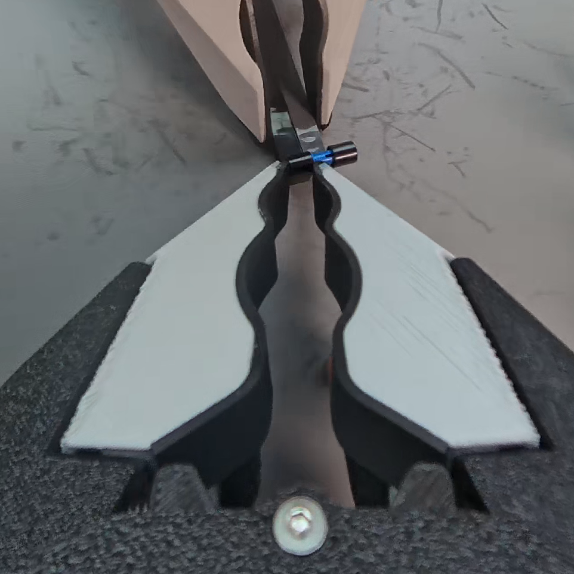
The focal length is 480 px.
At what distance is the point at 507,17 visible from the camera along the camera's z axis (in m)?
0.18

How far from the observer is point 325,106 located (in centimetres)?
15.3

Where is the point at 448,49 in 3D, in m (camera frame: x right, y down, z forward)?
(0.065, -0.095, 0.176)

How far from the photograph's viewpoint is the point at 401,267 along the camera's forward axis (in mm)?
94

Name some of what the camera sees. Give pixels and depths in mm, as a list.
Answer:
- beam [310,138]: 160 mm

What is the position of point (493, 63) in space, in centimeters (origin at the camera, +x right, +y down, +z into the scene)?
(8.4, -9.0, 17.8)

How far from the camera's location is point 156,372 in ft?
0.25

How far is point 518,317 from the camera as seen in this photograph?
0.08m

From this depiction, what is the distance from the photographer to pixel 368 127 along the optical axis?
6.58 inches

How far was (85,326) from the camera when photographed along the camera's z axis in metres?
0.08

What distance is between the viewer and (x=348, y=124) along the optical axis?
0.17 metres
